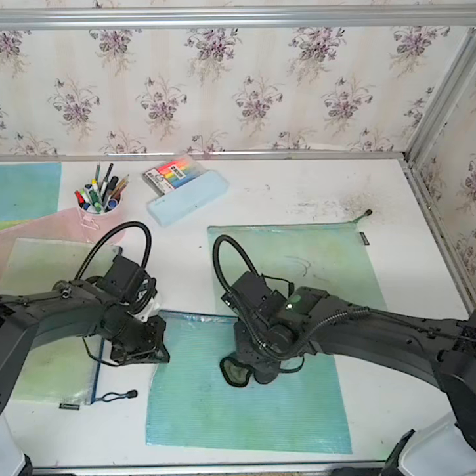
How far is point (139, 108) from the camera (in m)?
1.18
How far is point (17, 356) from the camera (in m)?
0.48
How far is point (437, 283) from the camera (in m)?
1.02
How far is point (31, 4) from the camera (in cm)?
97.0
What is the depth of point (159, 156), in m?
1.27
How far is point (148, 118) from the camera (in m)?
1.20
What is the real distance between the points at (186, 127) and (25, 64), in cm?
41.0
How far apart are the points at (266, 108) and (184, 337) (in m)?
0.61
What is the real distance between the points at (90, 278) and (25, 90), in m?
0.56
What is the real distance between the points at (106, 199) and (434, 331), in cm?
66.9
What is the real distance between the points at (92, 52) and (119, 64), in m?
0.06
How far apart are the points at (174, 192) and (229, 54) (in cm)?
33.7
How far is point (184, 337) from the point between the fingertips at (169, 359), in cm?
5.0
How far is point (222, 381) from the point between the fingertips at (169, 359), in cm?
10.5
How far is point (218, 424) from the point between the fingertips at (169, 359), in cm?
13.9
